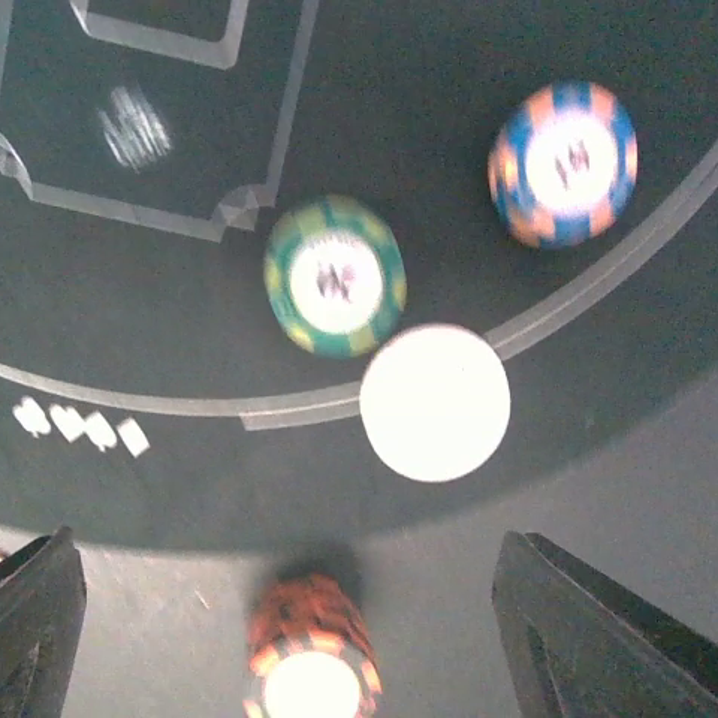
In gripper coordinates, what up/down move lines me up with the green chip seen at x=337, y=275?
2.0 cm up.
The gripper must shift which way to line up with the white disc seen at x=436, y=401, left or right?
Right.
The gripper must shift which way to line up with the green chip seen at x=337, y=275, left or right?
Right.
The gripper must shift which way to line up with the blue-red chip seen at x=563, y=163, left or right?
Right.
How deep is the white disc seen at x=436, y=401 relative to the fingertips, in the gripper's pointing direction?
9.2 cm.
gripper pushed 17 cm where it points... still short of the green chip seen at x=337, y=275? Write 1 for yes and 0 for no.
0
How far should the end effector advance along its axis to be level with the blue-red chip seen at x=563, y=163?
10.8 cm.
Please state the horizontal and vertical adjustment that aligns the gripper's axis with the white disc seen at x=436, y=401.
4.8 cm right; 2.2 cm down.
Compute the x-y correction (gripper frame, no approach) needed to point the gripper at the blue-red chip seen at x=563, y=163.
8.0 cm right; 4.9 cm up.
